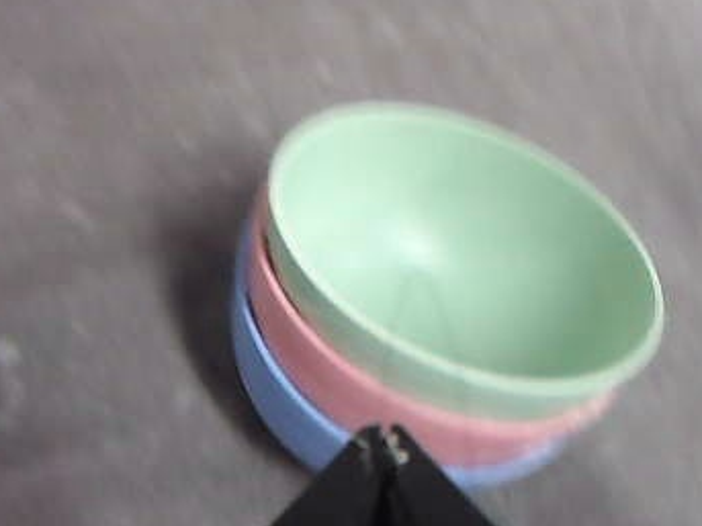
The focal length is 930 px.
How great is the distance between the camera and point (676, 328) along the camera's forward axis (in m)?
0.519

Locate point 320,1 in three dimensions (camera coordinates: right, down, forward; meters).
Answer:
(-0.019, -0.164, 0.585)

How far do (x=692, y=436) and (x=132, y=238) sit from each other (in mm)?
296

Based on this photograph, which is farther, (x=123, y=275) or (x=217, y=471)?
(x=123, y=275)

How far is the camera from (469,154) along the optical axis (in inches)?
15.61

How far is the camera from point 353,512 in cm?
10.3

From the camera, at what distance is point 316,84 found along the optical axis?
0.534 m

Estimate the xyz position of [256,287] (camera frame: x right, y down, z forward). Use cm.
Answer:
(-3.2, 0.8, 31.7)

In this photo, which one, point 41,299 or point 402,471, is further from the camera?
point 41,299

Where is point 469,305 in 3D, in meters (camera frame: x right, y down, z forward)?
(0.054, 0.019, 0.418)

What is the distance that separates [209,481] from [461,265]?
0.485 ft

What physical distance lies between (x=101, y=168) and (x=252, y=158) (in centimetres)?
7.8

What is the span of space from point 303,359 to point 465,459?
0.207ft

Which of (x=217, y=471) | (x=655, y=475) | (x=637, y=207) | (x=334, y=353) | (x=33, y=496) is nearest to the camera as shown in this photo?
(x=334, y=353)

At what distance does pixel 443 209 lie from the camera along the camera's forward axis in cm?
41.7

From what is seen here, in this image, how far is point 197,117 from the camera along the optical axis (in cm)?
48.5

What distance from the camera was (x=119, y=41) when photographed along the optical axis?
499mm

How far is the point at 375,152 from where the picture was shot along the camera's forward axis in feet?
1.277

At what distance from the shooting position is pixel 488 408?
288 millimetres

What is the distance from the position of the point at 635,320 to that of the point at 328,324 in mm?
123

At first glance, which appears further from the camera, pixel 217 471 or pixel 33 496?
pixel 217 471

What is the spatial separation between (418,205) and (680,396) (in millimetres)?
187

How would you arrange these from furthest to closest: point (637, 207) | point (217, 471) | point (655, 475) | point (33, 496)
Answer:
point (637, 207) > point (655, 475) > point (217, 471) > point (33, 496)
